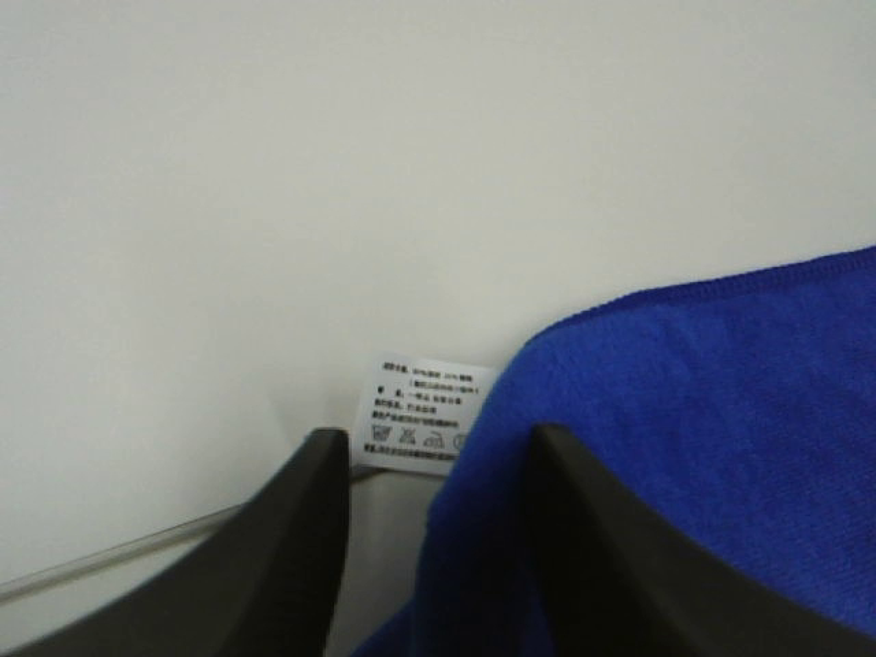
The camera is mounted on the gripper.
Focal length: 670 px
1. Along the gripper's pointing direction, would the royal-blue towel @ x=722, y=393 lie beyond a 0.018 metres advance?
yes
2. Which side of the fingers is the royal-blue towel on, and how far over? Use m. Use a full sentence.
Laterally, the royal-blue towel lies away from the gripper tips by 0.07 metres to the right.
